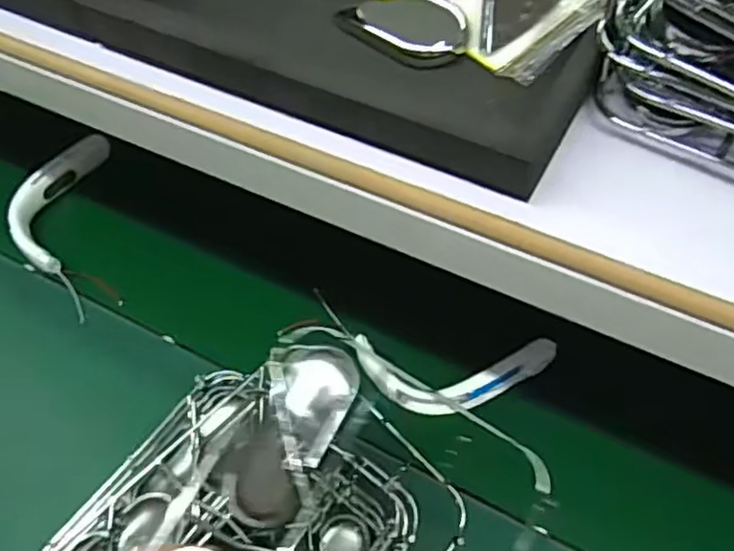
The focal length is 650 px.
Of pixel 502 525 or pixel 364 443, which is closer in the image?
pixel 364 443

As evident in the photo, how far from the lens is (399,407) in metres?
0.770

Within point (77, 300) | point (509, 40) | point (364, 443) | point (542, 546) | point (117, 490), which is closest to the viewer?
point (509, 40)

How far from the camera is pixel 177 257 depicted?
1026 millimetres

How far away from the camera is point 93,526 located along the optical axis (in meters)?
0.546

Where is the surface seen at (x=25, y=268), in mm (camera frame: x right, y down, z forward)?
(-483, -10, 933)

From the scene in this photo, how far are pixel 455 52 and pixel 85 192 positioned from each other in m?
0.785

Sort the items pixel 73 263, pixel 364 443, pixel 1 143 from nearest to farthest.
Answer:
pixel 364 443, pixel 73 263, pixel 1 143

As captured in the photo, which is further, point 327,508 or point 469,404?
point 469,404

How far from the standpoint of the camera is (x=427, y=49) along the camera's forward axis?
0.388m

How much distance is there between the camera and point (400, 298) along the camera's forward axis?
1068 mm

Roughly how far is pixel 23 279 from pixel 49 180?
155 millimetres

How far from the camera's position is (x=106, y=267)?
97.7cm

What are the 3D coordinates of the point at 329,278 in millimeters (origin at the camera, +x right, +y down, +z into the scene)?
(-60, 4, 1054)

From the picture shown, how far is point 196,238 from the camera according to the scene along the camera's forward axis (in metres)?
1.045

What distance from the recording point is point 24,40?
1.419ft

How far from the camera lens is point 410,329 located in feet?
3.530

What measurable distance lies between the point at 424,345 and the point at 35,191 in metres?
0.633

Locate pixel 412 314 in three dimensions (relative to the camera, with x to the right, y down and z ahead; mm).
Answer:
(75, 64, 1060)

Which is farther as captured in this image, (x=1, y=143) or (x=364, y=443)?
(x=1, y=143)

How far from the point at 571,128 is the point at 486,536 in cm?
53.0

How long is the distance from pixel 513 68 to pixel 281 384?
27.1 centimetres

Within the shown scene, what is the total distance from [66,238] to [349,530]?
0.622 meters
